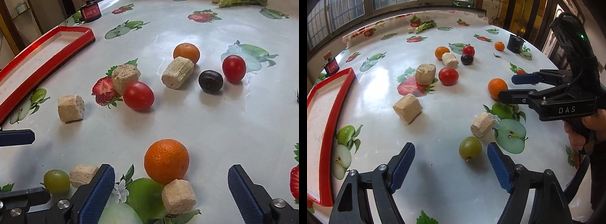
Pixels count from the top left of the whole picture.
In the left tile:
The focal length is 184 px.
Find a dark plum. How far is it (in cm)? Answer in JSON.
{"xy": [210, 81], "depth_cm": 19.8}
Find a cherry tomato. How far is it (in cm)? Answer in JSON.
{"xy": [233, 68], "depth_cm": 19.8}
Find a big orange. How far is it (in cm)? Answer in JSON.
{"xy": [166, 160], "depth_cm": 13.2}
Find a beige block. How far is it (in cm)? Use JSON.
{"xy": [178, 195], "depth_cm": 12.2}
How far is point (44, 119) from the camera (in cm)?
22.0
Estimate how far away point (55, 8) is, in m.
1.623
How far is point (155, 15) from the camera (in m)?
0.390
